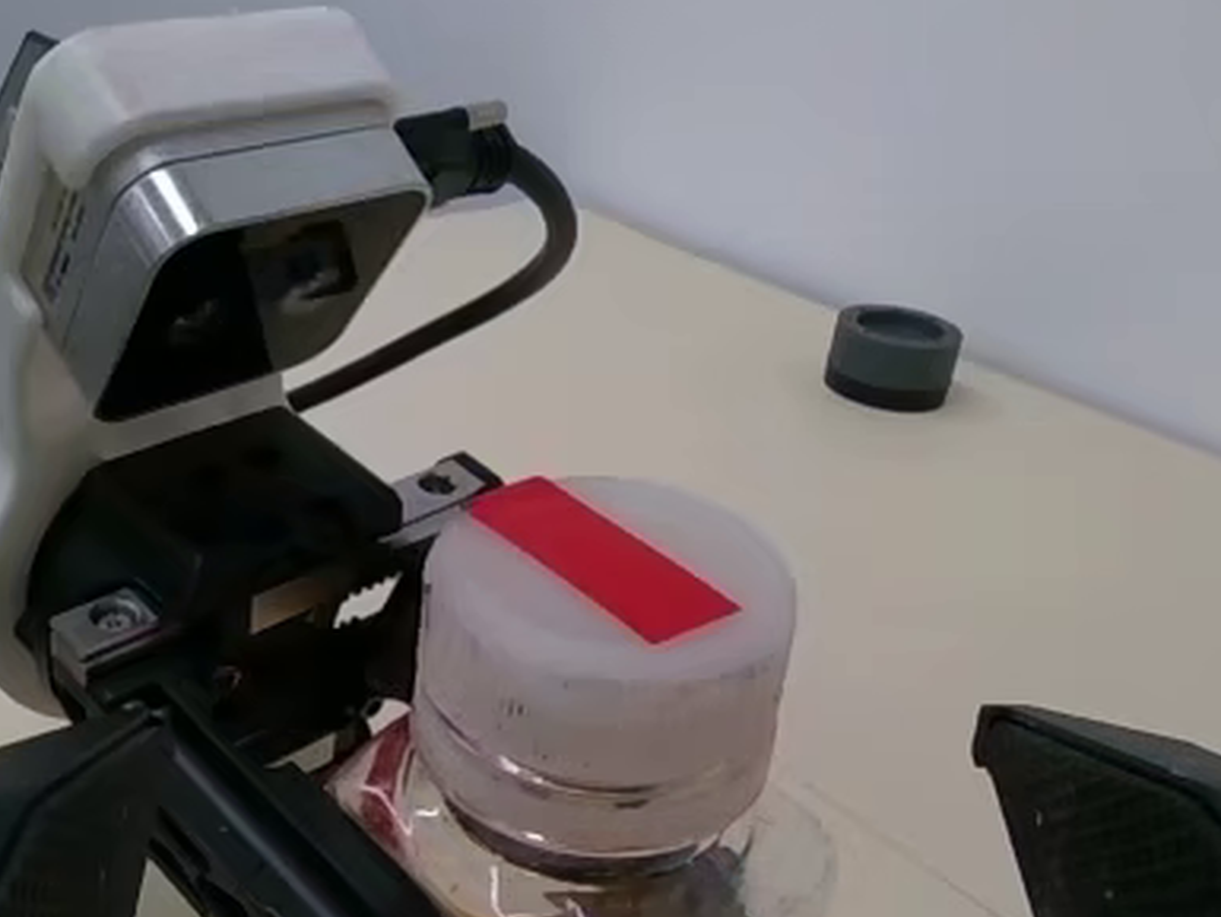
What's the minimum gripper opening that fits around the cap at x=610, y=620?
Something like 3.8 centimetres.
